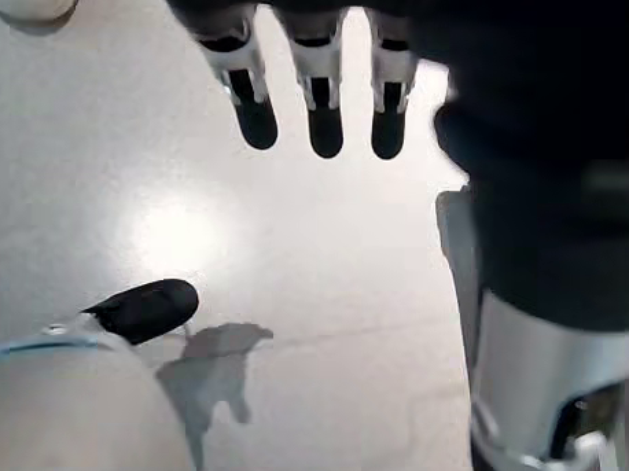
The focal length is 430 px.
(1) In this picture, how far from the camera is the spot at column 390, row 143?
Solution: 200 millimetres or so.
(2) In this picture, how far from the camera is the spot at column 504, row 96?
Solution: 61 millimetres or so.
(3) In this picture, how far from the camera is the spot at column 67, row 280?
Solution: 616 millimetres or so.
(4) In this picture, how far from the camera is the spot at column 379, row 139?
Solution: 201 millimetres or so.
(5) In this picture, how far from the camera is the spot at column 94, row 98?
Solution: 666 millimetres or so.
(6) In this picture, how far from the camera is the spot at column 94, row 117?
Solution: 661 millimetres or so.
